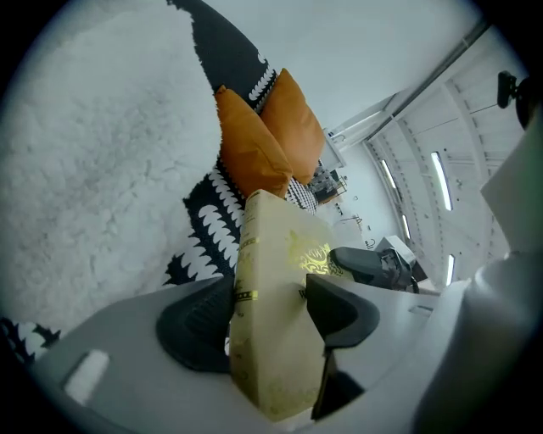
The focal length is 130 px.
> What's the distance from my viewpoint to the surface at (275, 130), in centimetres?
39.7 cm
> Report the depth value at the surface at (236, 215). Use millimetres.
267 mm
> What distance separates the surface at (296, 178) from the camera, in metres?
0.694 m
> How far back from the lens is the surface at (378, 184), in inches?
165.9 in
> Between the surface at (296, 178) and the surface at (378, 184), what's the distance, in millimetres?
5661 mm
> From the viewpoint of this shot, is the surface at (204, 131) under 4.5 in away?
yes
